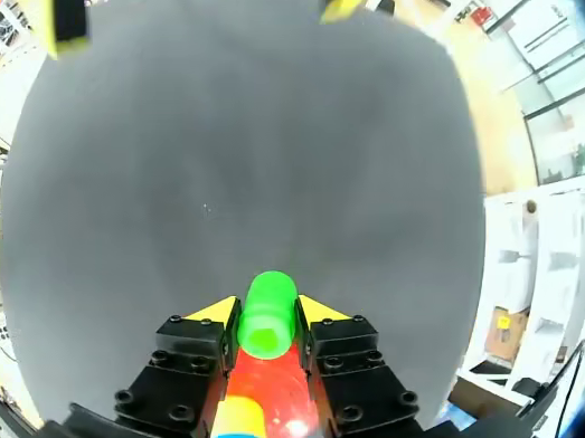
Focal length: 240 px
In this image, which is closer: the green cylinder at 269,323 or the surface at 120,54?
the green cylinder at 269,323
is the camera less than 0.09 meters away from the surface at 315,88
nope
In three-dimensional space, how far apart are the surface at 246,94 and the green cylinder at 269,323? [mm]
191 millimeters
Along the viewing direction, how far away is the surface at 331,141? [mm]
206 millimeters
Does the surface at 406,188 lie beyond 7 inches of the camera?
yep
